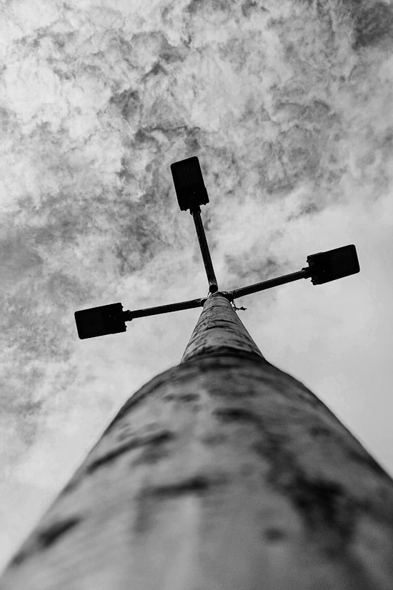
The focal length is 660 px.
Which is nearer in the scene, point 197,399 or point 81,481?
point 81,481

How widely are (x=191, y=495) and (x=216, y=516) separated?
6 cm

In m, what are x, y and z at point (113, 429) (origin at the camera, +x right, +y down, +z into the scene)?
(-0.15, 0.24, 1.16)

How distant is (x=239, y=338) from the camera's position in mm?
2108

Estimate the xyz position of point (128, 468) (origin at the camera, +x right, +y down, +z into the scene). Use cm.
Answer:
(-10, 26, 94)

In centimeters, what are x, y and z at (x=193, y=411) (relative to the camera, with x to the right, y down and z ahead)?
(0, 20, 110)

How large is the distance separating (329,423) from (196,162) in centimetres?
511

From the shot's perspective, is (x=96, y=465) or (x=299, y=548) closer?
(x=299, y=548)

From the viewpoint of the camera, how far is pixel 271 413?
3.60 ft

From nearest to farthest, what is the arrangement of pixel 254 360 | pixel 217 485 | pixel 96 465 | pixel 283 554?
pixel 283 554
pixel 217 485
pixel 96 465
pixel 254 360

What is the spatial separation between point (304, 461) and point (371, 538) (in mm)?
183

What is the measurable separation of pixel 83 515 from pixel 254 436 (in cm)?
29

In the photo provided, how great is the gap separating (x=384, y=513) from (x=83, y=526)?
39 cm

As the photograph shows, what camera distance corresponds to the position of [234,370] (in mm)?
1347

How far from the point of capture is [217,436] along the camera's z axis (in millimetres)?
992

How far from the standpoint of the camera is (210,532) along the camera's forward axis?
29.9 inches

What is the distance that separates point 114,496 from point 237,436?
0.71 feet

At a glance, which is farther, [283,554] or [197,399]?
[197,399]

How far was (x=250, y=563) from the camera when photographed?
2.31 feet

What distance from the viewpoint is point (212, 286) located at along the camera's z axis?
5.32 meters

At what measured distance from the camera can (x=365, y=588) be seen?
0.67 metres

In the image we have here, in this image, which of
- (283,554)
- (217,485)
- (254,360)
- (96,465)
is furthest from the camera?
(254,360)

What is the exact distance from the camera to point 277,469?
35.2 inches
